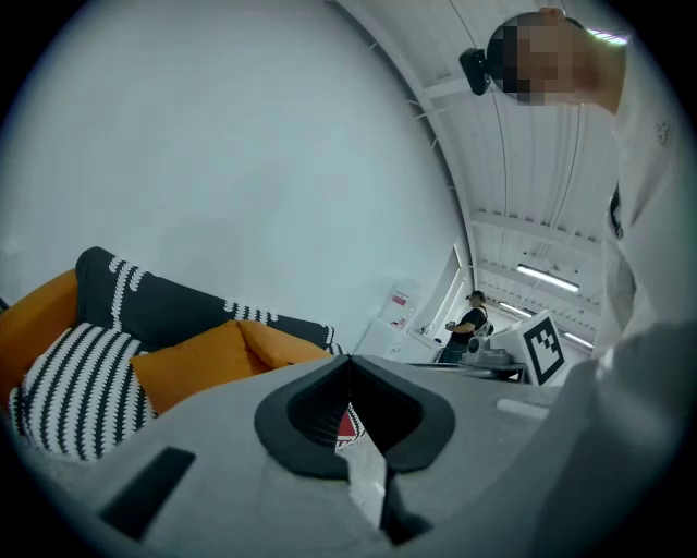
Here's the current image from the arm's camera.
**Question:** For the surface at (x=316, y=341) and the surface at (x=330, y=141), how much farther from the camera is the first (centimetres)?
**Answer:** 26.7 centimeters

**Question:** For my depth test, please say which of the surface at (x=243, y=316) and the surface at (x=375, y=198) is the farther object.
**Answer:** the surface at (x=375, y=198)

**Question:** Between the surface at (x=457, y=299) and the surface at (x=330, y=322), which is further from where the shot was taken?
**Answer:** the surface at (x=457, y=299)

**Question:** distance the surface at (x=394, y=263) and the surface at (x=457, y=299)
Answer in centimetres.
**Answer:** 380.8 centimeters

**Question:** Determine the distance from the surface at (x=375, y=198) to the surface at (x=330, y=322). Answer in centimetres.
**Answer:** 102.2 centimeters

